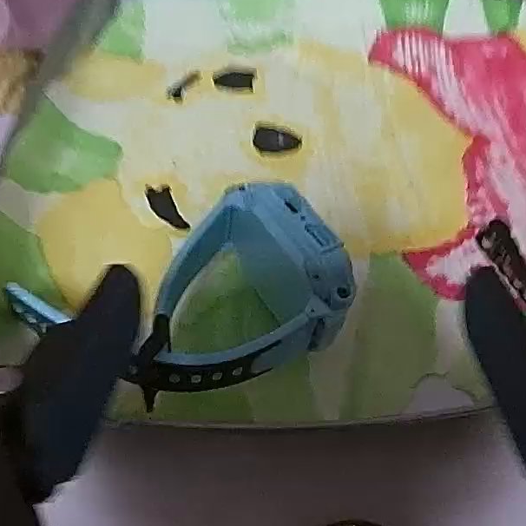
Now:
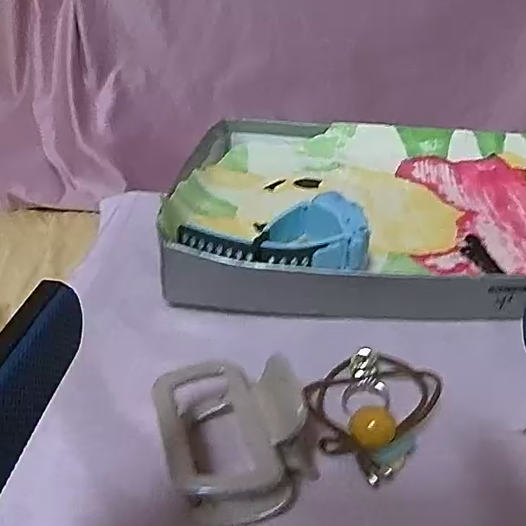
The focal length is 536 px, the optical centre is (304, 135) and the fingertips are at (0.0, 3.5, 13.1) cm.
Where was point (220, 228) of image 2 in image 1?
[92, 220]
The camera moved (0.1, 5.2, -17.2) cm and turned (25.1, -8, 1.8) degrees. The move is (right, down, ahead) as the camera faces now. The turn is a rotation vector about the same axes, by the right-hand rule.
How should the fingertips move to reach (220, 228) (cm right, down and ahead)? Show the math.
In image 1: (92, 220)
Lens distortion: significant, but it mostly cancels in the depth
Corrected for the turn = (92, 220) rotated by (-25.1, 8, -1.8) degrees = (152, 493)
Disparity in y = 493 - 228 = 265 px
Pixels from centre = 493 - 135 = 358 px
Depth = (focal length * move down - pixels from centre * move ahead) / disparity = (536 * 5.2 - 358 * (-17.2)) / 265 = (2787.2 - (-6157.6)) / 265 = 8944.8 / 265 = 33.8 cm
Right of the camera: about -5.4 cm
Down from the camera: about 6.0 cm
From the fingertips = (right, down, depth) - fingertips = (-5.4, 6.0, 33.8) - (0.0, 3.5, 13.1) = (-5.4, 2.5, 20.7) cm
Between the fingers? no
